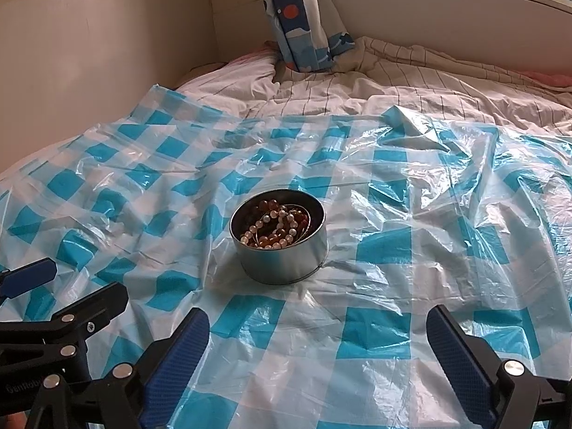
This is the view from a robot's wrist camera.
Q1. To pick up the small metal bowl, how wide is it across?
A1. around 9.1 centimeters

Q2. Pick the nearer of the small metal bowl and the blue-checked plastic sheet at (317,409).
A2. the blue-checked plastic sheet

